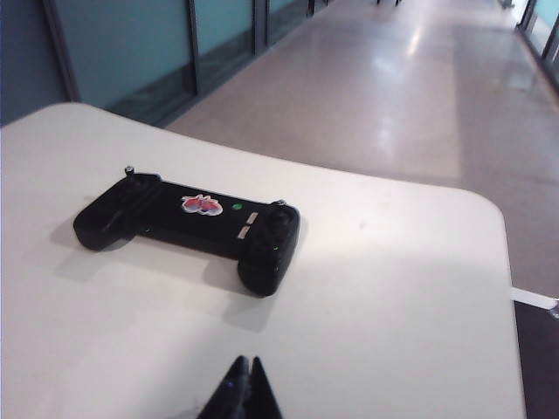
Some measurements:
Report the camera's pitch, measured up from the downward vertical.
~52 degrees
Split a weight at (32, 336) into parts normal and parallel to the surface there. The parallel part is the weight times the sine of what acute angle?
~0 degrees
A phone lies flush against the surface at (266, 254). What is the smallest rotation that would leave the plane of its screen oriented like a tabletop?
~5 degrees
